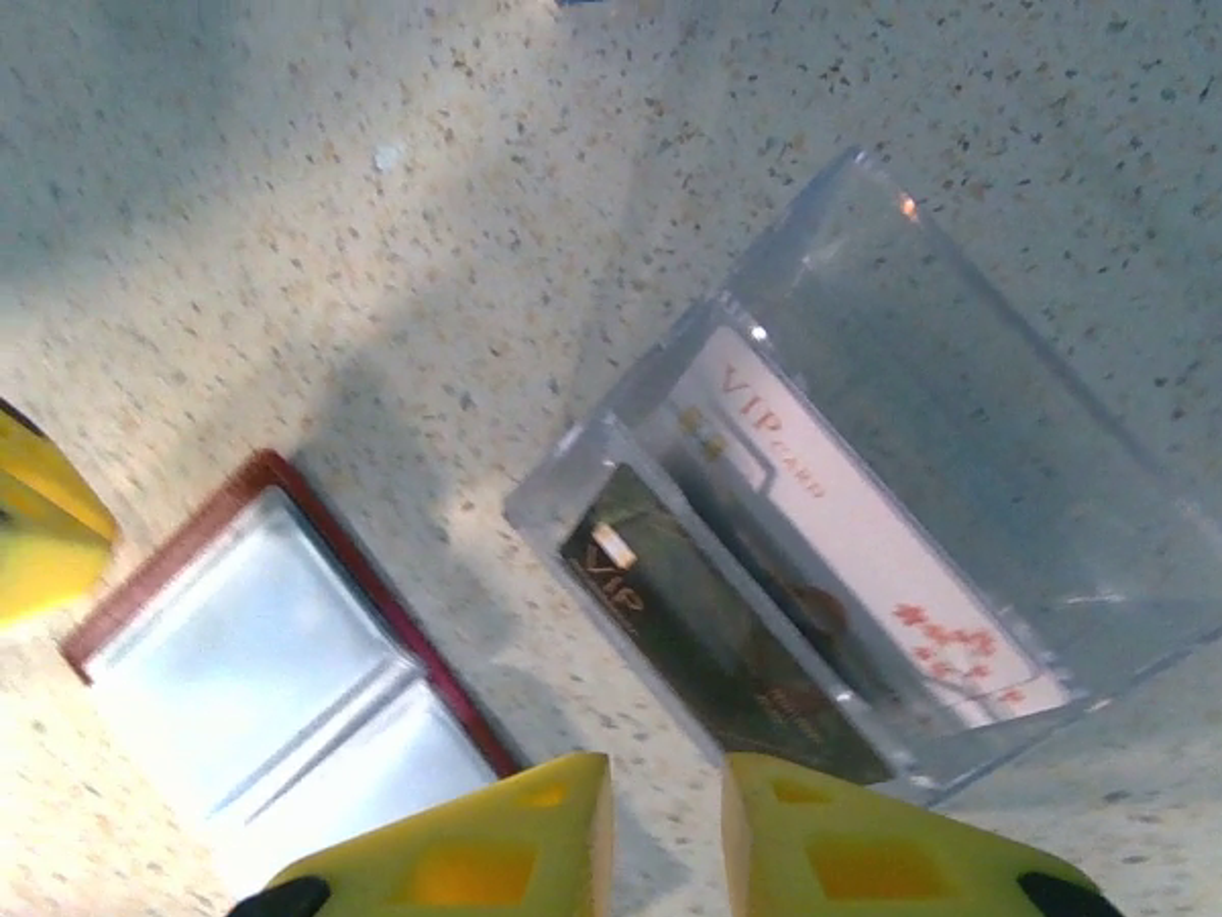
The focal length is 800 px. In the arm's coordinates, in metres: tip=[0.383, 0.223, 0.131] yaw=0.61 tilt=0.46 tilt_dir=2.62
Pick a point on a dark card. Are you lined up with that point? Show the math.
Dark card: at (713, 632)
Where the gripper would land: (742, 643)
Error right in the picture: about -0.007 m
Error up in the picture: about 0.001 m
Picture right, in the arm's axes = (cos(yaw), sin(yaw)) = (cos(0.61), sin(0.61)) = (0.820, 0.573)
Picture up, in the arm's axes = (-sin(yaw), cos(yaw)) = (-0.573, 0.820)
Move = error right * picture right + error up * picture up = -0.007 * (0.820, 0.573) + 0.001 * (-0.573, 0.820) = (-0.006, -0.003) m
Target = tip + move = (0.383, 0.223) + (-0.006, -0.003) = (0.377, 0.220) m
Distance to move = sqrt((-0.006)^2 + (-0.003)^2) = 0.007 m
Lined up (within 0.02 m)? 0.007 < 0.02, so yes
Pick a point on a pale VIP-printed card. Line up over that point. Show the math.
Pale VIP-printed card: at (856, 530)
Where the gripper would land: (742, 643)
Error right in the picture: about 0.024 m
Error up in the picture: about 0.025 m
Picture right, in the arm's axes = (cos(yaw), sin(yaw)) = (cos(0.61), sin(0.61)) = (0.820, 0.573)
Picture up, in the arm's axes = (-sin(yaw), cos(yaw)) = (-0.573, 0.820)
Move = error right * picture right + error up * picture up = 0.024 * (0.820, 0.573) + 0.025 * (-0.573, 0.820) = (0.005, 0.034) m
Target = tip + move = (0.383, 0.223) + (0.005, 0.034) = (0.388, 0.257) m
Distance to move = sqrt(0.005^2 + 0.034^2) = 0.034 m
Lined up before the move (within 0.02 m)? 0.034 >= 0.02, so no
